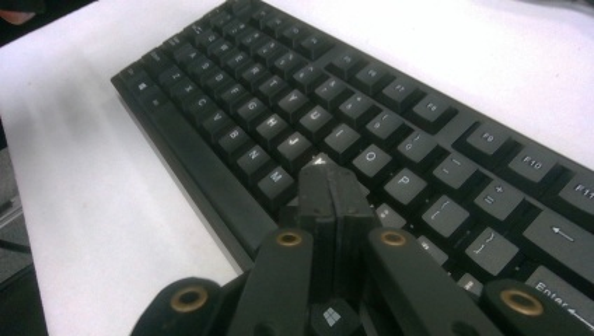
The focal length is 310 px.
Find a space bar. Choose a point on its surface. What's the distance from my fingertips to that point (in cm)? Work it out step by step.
Where the fingertips would meet: at (320, 185), depth ≈ 11.2 cm
Space bar: at (245, 219), depth ≈ 13.7 cm
Forward = object depth − fingertip depth = 13.7 − 11.2 = 2.5 cm
Right of the fingertips ≈ -3.2 cm
Down from the fingertips ≈ 1.6 cm
Distance = √(forward² + right² + down²) = √(2.5² + (-3.2)² + 1.6²) = 4.4 cm
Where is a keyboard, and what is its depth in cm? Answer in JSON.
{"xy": [257, 98], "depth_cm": 17.3}
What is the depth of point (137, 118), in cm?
19.7
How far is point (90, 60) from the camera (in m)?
0.27
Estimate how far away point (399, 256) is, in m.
0.06
